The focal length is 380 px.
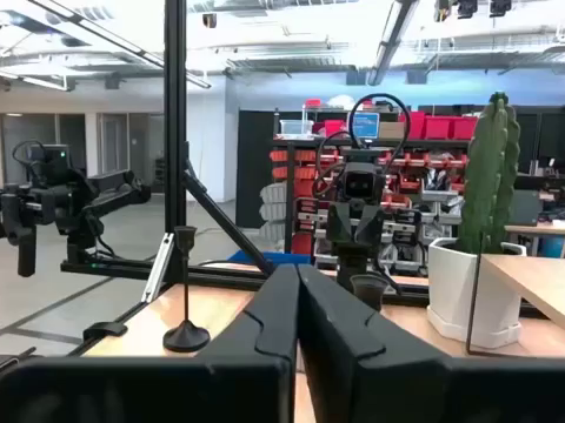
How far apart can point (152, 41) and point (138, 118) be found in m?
1.015

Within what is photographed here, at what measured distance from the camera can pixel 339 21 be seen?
404.0 centimetres

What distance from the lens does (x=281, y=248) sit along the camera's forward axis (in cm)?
301.9

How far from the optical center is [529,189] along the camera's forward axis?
6.828 feet

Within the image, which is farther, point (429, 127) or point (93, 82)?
point (93, 82)

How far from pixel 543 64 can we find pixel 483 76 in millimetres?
583

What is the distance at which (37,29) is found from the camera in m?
4.025

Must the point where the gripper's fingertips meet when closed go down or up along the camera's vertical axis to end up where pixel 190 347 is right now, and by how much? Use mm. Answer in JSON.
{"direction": "down", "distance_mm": 170}

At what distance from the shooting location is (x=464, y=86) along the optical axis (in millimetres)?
4702

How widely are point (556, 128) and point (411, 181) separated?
2710 millimetres

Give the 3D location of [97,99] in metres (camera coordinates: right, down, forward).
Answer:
(-2.444, -1.480, 4.858)

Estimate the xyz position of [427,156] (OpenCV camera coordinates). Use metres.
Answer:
(0.825, -0.312, 2.237)

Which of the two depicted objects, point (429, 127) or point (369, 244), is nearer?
point (369, 244)

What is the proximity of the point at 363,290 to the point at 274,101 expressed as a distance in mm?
4934

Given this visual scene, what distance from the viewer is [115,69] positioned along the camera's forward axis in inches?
189.60

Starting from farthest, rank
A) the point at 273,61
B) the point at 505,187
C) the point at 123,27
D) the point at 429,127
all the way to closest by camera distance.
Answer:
the point at 273,61, the point at 123,27, the point at 429,127, the point at 505,187

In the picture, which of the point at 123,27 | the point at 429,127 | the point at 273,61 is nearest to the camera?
the point at 429,127

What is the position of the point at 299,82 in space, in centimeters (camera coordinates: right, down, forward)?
(21.3, -167.3, 499.3)

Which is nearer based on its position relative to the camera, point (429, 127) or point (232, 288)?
point (232, 288)

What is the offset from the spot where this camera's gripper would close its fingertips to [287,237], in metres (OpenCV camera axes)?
(0.031, 0.179, 2.751)

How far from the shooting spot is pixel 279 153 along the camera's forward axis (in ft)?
9.569

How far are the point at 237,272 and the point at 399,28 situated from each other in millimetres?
4019

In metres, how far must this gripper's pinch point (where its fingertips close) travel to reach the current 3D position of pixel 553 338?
0.668

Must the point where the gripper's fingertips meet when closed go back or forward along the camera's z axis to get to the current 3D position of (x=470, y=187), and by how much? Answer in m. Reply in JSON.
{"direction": "forward", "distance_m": 0.485}

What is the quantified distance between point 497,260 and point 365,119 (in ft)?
7.103

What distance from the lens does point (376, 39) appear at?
4424 millimetres

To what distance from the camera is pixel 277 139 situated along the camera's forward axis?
2929 mm
